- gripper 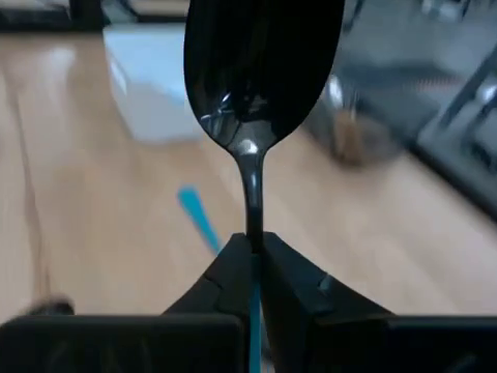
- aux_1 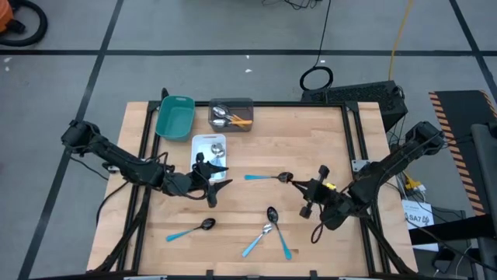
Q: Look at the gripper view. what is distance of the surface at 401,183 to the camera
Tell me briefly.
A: I'd estimate 18.0 inches.
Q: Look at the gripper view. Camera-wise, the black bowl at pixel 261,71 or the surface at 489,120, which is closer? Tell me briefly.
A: The black bowl at pixel 261,71.
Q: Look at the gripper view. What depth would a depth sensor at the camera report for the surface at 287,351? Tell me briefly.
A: Looks like 2.8 inches.
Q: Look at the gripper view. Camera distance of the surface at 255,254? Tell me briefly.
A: Maybe 3.6 inches.
